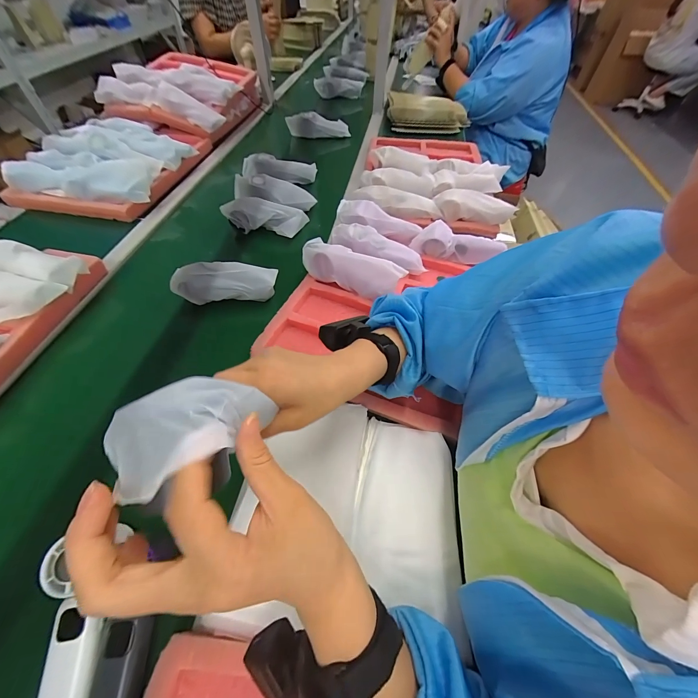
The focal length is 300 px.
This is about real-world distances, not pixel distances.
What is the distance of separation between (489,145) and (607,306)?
1470 millimetres

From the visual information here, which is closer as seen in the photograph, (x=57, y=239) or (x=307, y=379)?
(x=307, y=379)

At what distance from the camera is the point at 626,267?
18.0 centimetres

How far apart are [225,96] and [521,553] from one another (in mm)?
1251

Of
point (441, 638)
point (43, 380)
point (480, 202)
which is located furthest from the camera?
point (480, 202)

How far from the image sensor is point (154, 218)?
687 mm

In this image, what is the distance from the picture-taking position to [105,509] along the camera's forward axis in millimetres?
143

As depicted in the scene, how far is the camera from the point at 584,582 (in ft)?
0.55

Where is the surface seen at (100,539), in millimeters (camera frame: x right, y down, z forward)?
(-116, 89, 137)

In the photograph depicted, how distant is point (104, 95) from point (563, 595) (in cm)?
138.5

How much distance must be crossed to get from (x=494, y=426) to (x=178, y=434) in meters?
0.25

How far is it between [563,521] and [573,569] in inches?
1.15

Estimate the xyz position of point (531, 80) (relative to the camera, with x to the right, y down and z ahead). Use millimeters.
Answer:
(642, -945, 1037)

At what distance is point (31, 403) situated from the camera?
46.7 cm

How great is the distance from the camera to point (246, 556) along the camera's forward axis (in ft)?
0.48

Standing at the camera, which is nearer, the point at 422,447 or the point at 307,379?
the point at 307,379

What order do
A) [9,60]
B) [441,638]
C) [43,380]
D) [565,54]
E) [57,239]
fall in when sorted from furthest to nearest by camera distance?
[9,60]
[565,54]
[57,239]
[43,380]
[441,638]

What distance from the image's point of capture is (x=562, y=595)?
17.4cm

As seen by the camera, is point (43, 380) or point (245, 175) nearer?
point (43, 380)

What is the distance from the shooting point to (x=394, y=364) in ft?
1.10

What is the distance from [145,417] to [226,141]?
1090 mm

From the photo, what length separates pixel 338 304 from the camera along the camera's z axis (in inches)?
20.94

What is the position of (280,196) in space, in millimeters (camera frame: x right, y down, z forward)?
(-162, -363, 702)
